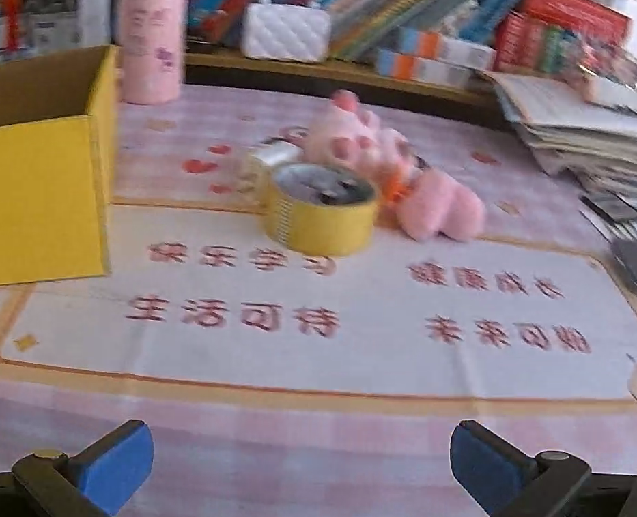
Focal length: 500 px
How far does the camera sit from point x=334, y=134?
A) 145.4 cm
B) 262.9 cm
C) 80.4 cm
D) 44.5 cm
D
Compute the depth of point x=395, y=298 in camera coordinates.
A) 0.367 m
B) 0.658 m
A
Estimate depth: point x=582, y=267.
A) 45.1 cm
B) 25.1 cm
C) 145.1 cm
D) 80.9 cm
A
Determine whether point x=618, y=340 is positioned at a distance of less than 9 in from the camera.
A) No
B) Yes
A
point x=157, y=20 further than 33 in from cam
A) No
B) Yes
A
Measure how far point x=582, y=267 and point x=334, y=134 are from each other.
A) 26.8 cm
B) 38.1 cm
A
